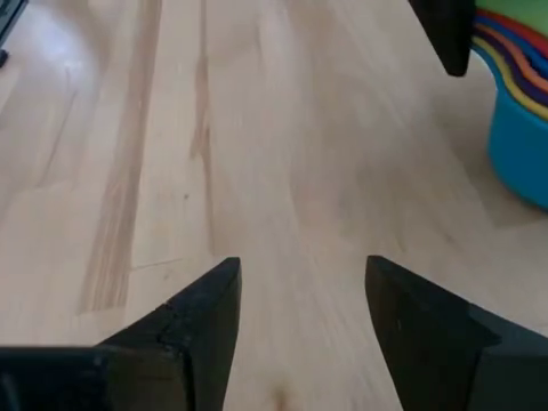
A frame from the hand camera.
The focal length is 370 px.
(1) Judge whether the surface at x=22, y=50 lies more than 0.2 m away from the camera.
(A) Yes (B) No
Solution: (A) Yes
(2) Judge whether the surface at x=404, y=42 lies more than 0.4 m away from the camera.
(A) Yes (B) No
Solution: (B) No
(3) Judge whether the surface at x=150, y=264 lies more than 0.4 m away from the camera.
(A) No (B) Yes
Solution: (A) No
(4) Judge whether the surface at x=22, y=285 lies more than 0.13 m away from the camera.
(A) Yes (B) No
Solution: (A) Yes
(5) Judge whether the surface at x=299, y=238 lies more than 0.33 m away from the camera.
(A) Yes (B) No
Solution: (B) No
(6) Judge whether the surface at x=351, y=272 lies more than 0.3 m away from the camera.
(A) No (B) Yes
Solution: (A) No
